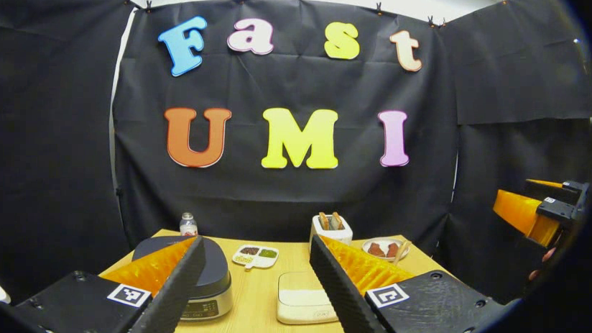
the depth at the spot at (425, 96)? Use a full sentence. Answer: The depth of the spot at (425, 96) is 1052 mm.
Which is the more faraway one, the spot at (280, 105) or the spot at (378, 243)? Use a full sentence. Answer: When the spot at (280, 105) and the spot at (378, 243) are compared by camera distance, the farther is the spot at (280, 105).
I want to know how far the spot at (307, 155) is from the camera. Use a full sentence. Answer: Measured from the camera, the spot at (307, 155) is 1055 mm away.
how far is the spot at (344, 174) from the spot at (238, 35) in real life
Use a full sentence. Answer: In the real scene, the spot at (238, 35) and the spot at (344, 174) are separated by 936 mm, point to point.
